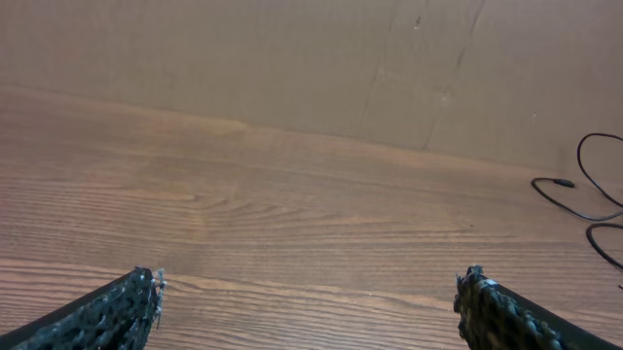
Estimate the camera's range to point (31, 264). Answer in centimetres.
approximately 26.7 cm
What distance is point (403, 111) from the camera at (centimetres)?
approximately 61.6 cm
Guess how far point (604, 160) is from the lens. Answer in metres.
approximately 0.695 m
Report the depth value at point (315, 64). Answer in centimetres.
approximately 56.5 cm
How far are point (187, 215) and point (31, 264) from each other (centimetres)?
approximately 13.6 cm
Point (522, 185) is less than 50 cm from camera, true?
no
